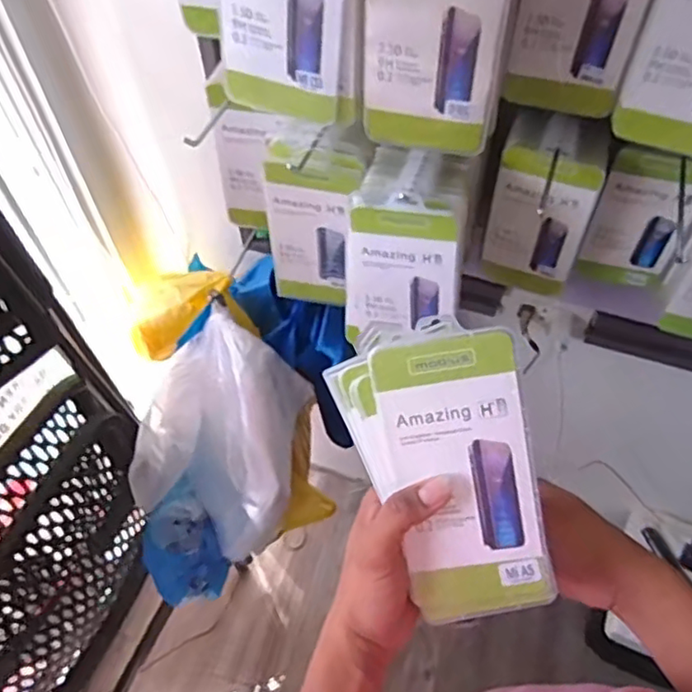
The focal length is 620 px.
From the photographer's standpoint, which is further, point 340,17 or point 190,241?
point 190,241

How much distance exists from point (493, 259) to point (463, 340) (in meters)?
0.297

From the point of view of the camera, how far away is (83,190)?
89.0cm

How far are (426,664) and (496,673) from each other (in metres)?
0.159

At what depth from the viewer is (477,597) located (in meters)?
0.401

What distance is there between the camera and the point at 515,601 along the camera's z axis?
0.399 metres

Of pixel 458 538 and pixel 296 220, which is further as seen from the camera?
pixel 296 220

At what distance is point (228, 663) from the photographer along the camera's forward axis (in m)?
1.358

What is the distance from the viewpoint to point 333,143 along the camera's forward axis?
53.0 centimetres

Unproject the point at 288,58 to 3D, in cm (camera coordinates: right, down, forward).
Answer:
(-4.0, -20.6, 45.1)

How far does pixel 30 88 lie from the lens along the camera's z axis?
0.759 metres

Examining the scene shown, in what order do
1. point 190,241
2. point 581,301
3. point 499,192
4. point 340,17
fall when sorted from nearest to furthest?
point 340,17
point 499,192
point 581,301
point 190,241

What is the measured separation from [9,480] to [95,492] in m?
0.113

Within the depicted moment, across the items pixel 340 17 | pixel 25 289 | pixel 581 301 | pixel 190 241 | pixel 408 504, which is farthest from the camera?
pixel 190 241

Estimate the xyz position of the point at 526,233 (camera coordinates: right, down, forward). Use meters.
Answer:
(0.180, -0.111, 0.607)

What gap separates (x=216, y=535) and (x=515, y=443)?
0.550m

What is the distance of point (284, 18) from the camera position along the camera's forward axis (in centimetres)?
43.0

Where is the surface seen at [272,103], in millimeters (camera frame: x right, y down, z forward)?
(-55, -187, 486)

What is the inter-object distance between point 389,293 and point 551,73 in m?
0.216

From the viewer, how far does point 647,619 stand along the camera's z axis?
0.415 metres

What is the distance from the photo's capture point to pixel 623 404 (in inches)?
48.84

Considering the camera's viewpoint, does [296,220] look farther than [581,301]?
No

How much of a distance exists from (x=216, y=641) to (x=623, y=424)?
3.268ft
